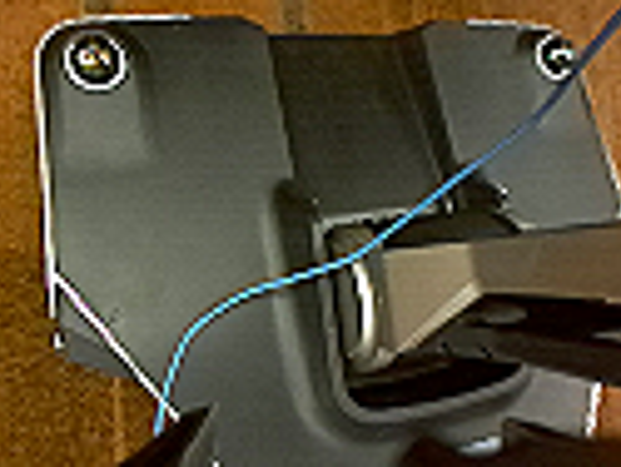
### Between the point at (x=141, y=370) and the point at (x=548, y=196), which is further from where the shot was taken? Reply in plain English.
The point at (x=548, y=196) is deeper.

### Between the point at (x=245, y=191) and the point at (x=161, y=389), which is further from where the shot was taken? Reply in plain English.
The point at (x=245, y=191) is deeper.

### Work out how far the point at (x=305, y=305) is from the camera's viewpoint. Report lengths in cm. Reply in plain English.
The point at (x=305, y=305) sits about 39.2cm away.

### Estimate depth: the point at (x=315, y=221). Report lengths in cm. Reply in plain English.
It's roughly 39.6cm from the lens.

### What distance separates the point at (x=250, y=186) from the camera? Report lengths in cm. Reply in plain English.
Maybe 42.0cm.

### What's the distance between the point at (x=305, y=305) and the point at (x=548, y=196)? Report lengths in cm. Reply in plain English.
About 33.9cm, straight-line.

### I want to know how far the point at (x=315, y=221) is from the point at (x=161, y=389). Report lengths in cm. Reply in plain English.
~19.1cm

